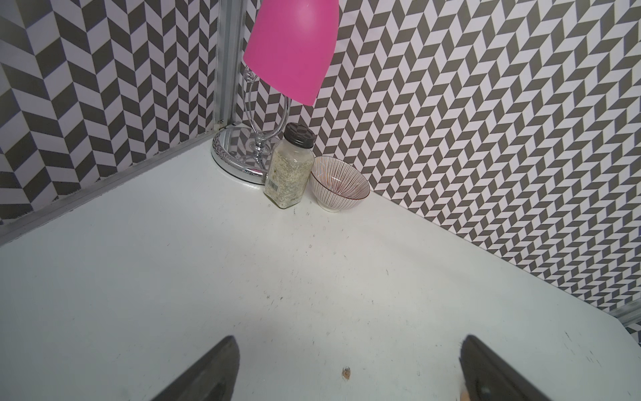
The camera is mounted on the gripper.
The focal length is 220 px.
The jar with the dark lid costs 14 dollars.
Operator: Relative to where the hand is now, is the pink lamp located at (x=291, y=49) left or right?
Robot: left
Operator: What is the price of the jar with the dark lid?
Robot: The jar with the dark lid costs 14 dollars.
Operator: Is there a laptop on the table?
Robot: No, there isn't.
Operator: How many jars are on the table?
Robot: There is one jar on the table.
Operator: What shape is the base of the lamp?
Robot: Round
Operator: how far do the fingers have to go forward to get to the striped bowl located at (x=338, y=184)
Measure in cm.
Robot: 36.3
